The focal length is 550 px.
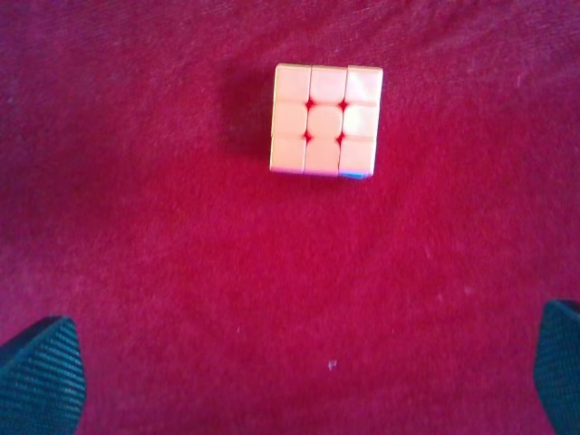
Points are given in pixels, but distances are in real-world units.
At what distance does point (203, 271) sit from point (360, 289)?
0.104 m

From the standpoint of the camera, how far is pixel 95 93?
1.150 ft

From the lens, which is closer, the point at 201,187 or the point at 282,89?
the point at 282,89

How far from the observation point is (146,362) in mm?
376

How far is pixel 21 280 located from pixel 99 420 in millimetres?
109

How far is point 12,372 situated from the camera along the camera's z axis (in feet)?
0.304

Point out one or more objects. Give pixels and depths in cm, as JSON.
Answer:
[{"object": "cube", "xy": [325, 120], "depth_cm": 29.1}]

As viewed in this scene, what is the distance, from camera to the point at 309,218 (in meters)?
0.356

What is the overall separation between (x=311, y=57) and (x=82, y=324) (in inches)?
9.11

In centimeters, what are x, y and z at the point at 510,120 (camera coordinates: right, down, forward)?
(13.3, -6.0, 34.0)

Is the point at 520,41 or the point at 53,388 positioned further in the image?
the point at 520,41

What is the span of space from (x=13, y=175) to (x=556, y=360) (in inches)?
13.67

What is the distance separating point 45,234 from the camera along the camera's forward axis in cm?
36.7

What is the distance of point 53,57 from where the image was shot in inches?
13.71

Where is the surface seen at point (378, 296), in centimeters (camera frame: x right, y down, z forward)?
(5.6, 5.1, 36.1)

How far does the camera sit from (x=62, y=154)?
358 mm

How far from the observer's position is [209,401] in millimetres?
377

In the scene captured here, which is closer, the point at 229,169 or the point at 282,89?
the point at 282,89
